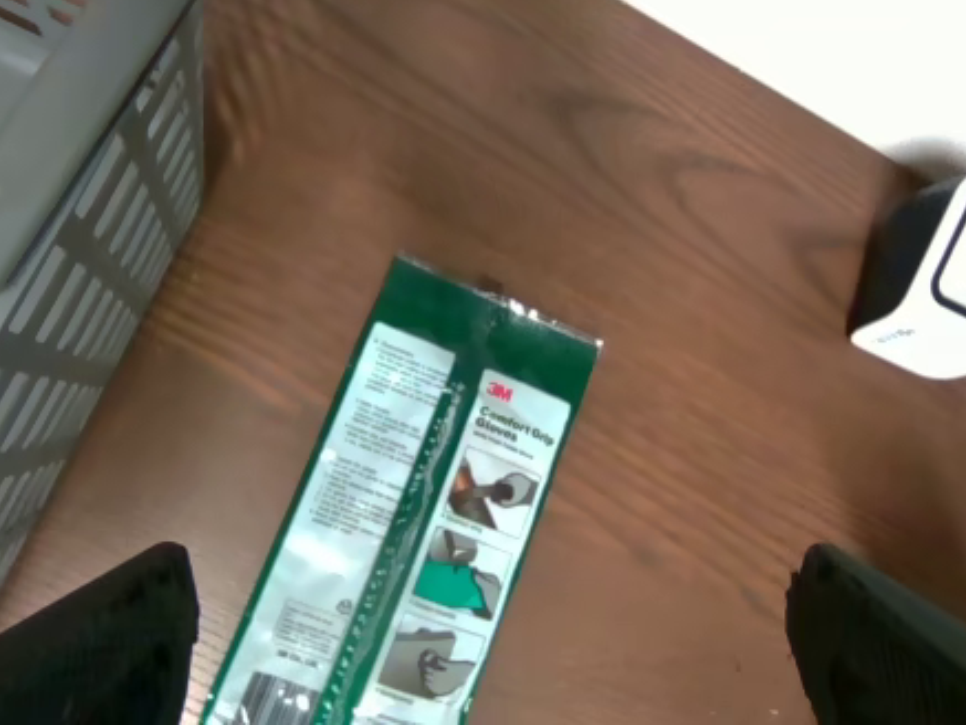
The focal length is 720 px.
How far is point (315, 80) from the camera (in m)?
0.447
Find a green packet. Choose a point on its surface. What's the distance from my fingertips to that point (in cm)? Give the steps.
Where the fingertips would meet: at (482, 581), depth ≈ 9.5 cm
Green packet: at (390, 573), depth ≈ 39.6 cm
Forward = object depth - fingertip depth = 39.6 - 9.5 = 30.1 cm
Right of the fingertips ≈ -5.4 cm
Down from the fingertips ≈ 10.2 cm
Total distance = √(forward² + right² + down²) = √(30.1² + (-5.4)² + 10.2²) = 32.2 cm
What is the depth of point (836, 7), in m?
0.449
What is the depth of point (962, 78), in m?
0.459
